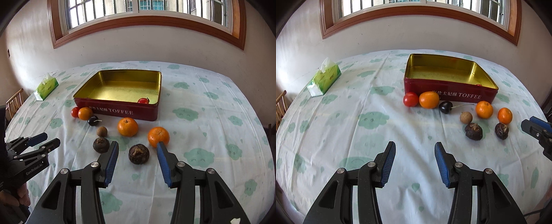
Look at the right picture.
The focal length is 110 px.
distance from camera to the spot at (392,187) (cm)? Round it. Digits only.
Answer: 12
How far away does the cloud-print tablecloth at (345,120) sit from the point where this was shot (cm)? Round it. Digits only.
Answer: 19
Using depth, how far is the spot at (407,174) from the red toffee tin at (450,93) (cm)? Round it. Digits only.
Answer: 18
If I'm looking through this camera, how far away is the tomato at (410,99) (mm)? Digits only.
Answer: 203
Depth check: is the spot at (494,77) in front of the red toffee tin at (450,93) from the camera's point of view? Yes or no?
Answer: No
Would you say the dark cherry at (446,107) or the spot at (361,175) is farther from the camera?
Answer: dark cherry at (446,107)
